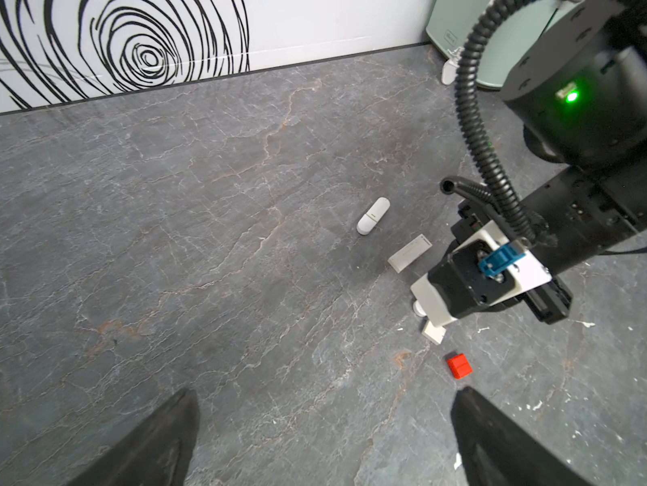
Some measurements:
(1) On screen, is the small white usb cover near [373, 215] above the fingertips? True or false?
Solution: True.
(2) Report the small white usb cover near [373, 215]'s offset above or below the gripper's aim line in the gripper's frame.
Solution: For the arm to point straight at the small white usb cover near [373, 215], its up/down shift in gripper coordinates is 28 mm down.
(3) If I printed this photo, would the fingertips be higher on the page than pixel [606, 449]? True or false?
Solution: True.
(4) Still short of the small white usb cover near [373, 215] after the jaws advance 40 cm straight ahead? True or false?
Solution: false
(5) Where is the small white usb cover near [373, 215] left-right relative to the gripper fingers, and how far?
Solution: Compared with the fingertips, the small white usb cover near [373, 215] sits off to the side by 59 mm right.
